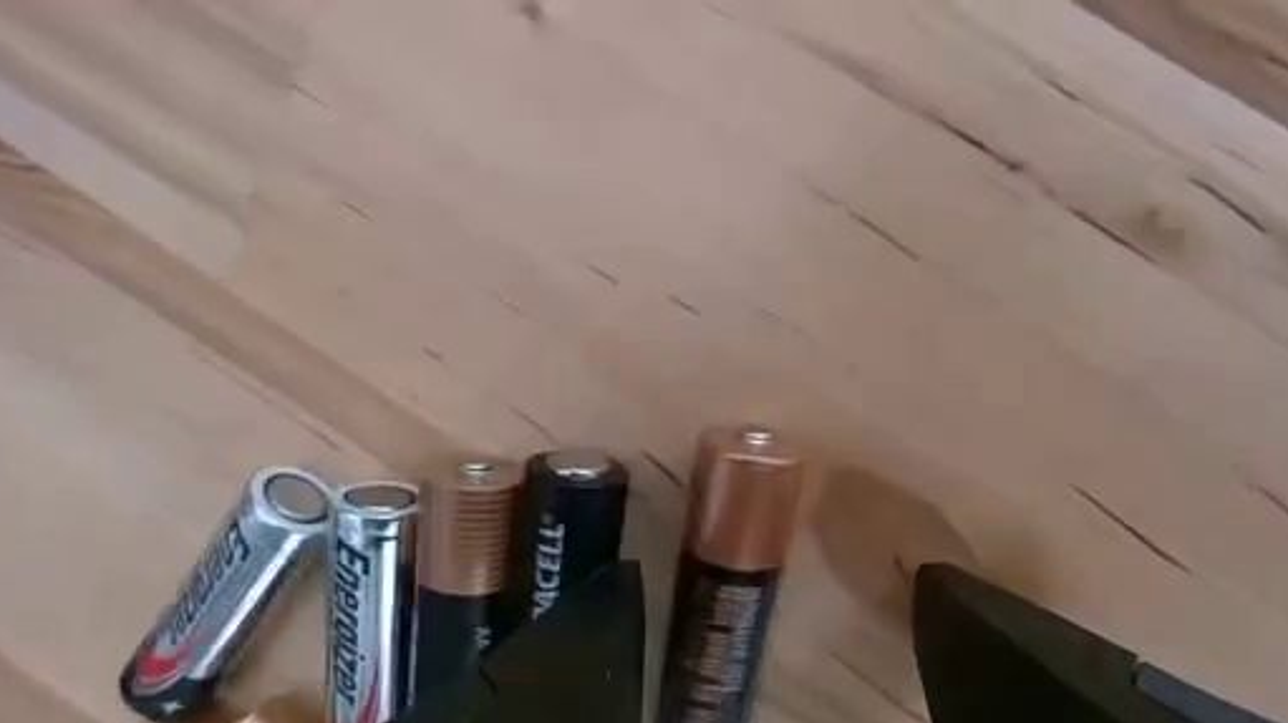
If the photo were rotated a quarter turn clockwise, would the silvery battery at (265,542) end up nearer the bottom or top?
Top.
Which is nearer the left edge of the frame, the silvery battery at (265,542) or the copper-topped battery at (747,462)?
The silvery battery.
